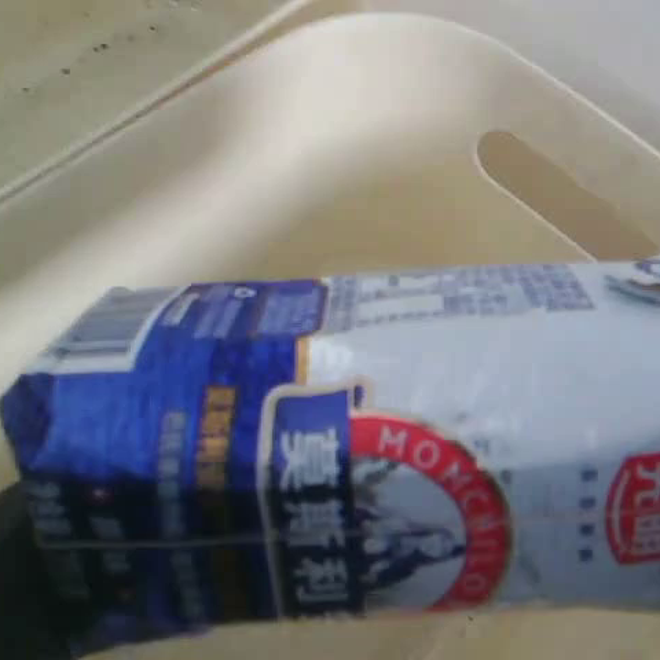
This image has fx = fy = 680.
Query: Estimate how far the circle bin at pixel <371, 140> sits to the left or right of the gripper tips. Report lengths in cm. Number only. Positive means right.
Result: -1.4
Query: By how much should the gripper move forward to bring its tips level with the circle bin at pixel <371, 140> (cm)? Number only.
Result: 13.6
